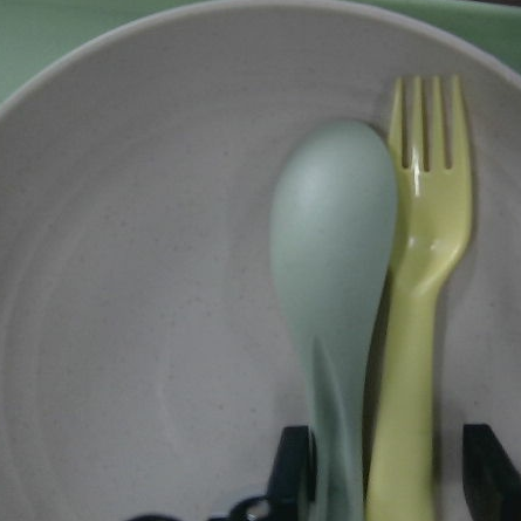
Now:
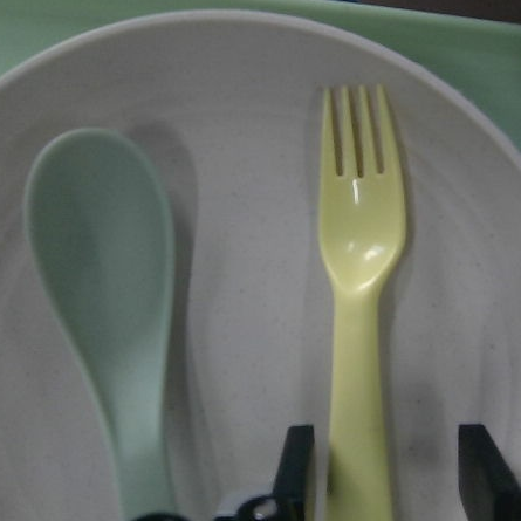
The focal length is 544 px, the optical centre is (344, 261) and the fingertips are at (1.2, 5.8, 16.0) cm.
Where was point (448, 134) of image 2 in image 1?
[518, 127]
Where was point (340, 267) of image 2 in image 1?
[398, 264]
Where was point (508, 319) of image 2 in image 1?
out of view
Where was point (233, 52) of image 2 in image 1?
[294, 41]
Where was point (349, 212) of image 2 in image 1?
[412, 207]
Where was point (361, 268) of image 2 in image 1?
[420, 266]
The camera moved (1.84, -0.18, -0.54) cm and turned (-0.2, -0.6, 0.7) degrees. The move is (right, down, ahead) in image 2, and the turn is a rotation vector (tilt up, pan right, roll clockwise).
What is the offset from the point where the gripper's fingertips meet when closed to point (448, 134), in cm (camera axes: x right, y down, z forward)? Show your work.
Match in image 1: (518, 127)
Lens distortion: small
Corrected for the turn = (518, 127) rotated by (0.2, 0.6, -0.7) degrees = (523, 122)
Parallax in x = 523 − 448 = 75 px
Pixels from centre = 523 − 344 = 179 px
Depth = (focal length × move right − pixels from centre × move ahead) / parallax = (544 × 1.84 − 179 × (-0.54)) / 75 = (1000.96 − (-96.66)) / 75 = 1097.62 / 75 = 14.6 cm
Right of the camera = (x − centre x) × depth / focal length = (448 − 344) × 14.6 / 544 = 2.8 cm
Down from the camera = (y − centre y) × depth / focal length = (134 − 261) × 14.6 / 544 = -3.4 cm
Offset = (right, down, depth) − fingertips = (2.8, -3.4, 14.6) − (1.2, 5.8, 16.0) = (1.6, -9.2, -1.4) cm
Would closing now pinch that exact spot? no
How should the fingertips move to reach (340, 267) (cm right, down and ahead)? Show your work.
Match in image 1: (398, 264)
Lens distortion: small
Corrected for the turn = (398, 264) rotated by (0.2, 0.6, -0.7) degrees = (404, 261)
Parallax in x = 404 − 340 = 64 px
Pixels from centre = 404 − 344 = 60 px
Depth = (focal length × move right − pixels from centre × move ahead) / parallax = (544 × 1.84 − 60 × (-0.54)) / 64 = (1000.96 − (-32.4)) / 64 = 1033.36 / 64 = 16.1 cm
Right of the camera = (x − centre x) × depth / focal length = (340 − 344) × 16.1 / 544 = -0.1 cm
Down from the camera = (y − centre y) × depth / focal length = (267 − 261) × 16.1 / 544 = 0.2 cm
Offset = (right, down, depth) − fingertips = (-0.1, 0.2, 16.1) − (1.2, 5.8, 16.0) = (-1.3, -5.6, 0.1) cm
Would closing now pinch that exact spot? no
